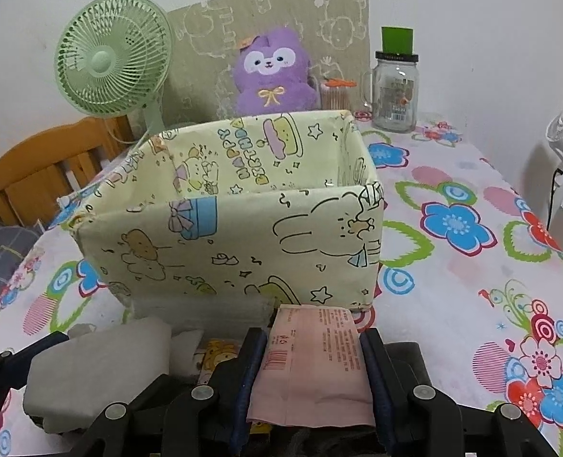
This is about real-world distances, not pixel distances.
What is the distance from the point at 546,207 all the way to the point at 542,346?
1.826ft

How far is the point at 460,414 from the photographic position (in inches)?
2.13

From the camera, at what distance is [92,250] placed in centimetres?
16.5

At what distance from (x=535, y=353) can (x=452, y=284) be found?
8.9 centimetres

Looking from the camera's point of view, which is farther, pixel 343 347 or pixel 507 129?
pixel 507 129

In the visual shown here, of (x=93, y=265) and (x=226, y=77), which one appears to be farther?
(x=226, y=77)

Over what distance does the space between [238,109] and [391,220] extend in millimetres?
350

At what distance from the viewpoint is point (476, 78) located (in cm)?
47.3

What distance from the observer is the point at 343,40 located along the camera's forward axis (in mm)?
488

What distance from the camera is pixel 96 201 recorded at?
0.185 m

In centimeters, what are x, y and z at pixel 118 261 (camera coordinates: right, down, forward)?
(-10.6, 1.8, 16.9)

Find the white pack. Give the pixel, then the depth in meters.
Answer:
(99, 364), 0.119 meters

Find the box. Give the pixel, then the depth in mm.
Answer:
(242, 240), 153 mm

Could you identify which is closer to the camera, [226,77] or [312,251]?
[312,251]

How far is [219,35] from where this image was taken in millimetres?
502

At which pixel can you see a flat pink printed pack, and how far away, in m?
[314,364], 0.095 m

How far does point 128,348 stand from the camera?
0.132m

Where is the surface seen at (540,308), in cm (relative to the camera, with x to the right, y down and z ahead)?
(20.5, 5.8, 16.1)

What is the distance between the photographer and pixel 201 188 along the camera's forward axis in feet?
0.994

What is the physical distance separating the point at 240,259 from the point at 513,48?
71.3 centimetres
